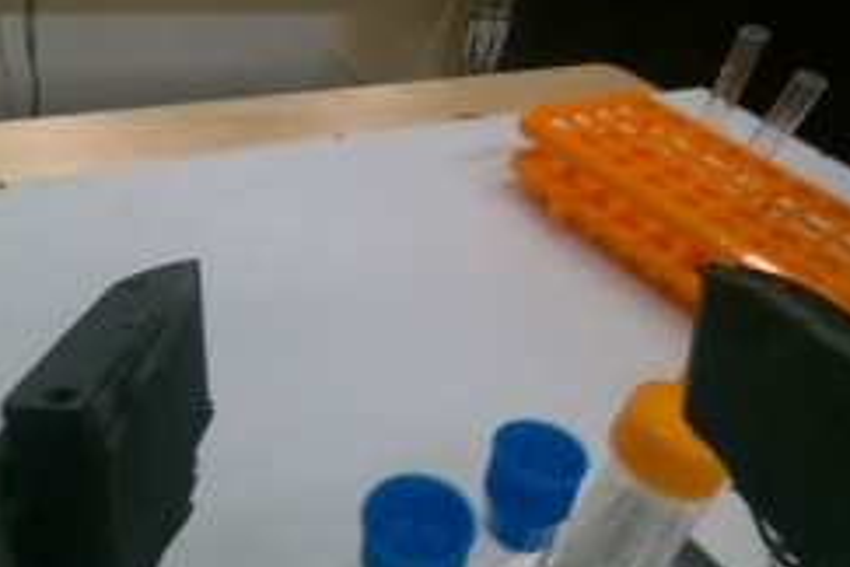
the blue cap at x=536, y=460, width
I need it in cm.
1.5 centimetres

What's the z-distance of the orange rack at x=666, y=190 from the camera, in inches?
15.6 inches

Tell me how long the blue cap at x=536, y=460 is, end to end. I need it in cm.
2.2 centimetres

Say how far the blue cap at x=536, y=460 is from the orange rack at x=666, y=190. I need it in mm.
309 millimetres

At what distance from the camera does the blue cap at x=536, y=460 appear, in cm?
12.7 centimetres

